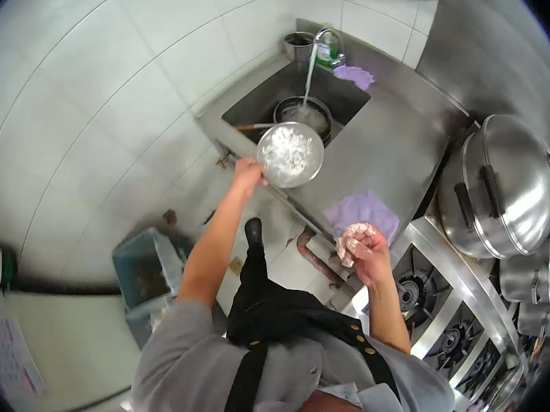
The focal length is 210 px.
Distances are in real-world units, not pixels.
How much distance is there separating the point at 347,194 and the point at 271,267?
98.3cm

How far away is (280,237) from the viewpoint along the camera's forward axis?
1.473 m

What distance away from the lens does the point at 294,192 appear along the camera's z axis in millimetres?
669

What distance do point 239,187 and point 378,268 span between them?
0.325 metres

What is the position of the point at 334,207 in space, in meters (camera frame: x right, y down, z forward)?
(0.180, 0.004, 0.627)

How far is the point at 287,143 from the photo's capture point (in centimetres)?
58.8

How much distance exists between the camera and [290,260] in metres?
1.453

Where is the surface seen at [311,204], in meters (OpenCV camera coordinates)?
(0.111, -0.004, 0.650)

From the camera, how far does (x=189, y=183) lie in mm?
1154

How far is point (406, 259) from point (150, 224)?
4.006ft

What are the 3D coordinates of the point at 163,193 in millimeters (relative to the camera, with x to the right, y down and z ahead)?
(-609, -64, 1051)

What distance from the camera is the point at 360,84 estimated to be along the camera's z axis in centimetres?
74.5

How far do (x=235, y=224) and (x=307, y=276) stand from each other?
1.081 metres

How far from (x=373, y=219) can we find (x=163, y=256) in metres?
0.901

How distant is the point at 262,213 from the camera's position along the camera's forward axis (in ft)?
4.935

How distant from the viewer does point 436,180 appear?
0.599 m

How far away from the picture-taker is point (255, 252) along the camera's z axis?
1.207 m
